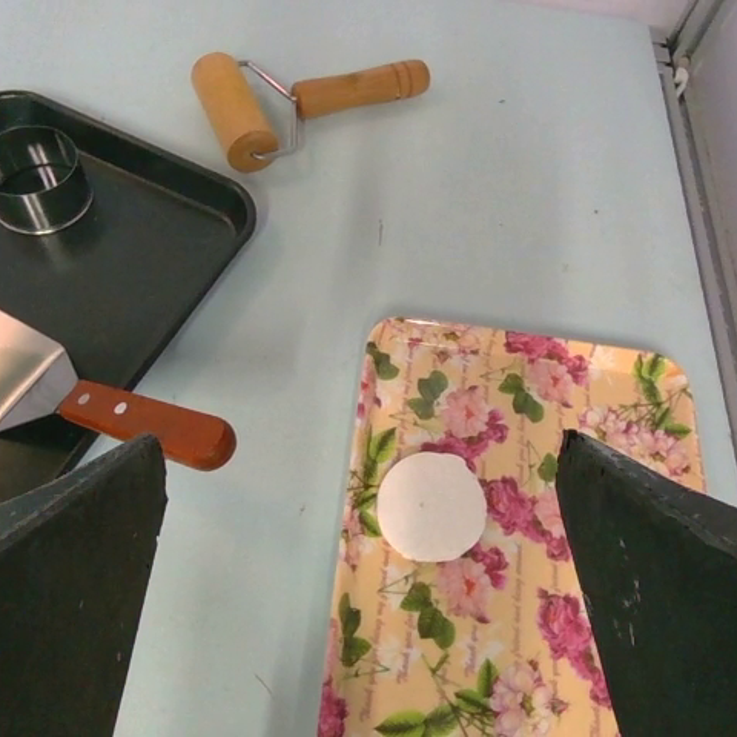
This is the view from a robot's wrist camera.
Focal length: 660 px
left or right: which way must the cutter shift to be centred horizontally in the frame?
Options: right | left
right

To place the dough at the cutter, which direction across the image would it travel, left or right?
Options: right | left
left

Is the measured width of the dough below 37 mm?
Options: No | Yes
No

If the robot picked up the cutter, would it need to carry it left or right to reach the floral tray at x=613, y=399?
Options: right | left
right

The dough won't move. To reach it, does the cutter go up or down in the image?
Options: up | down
down

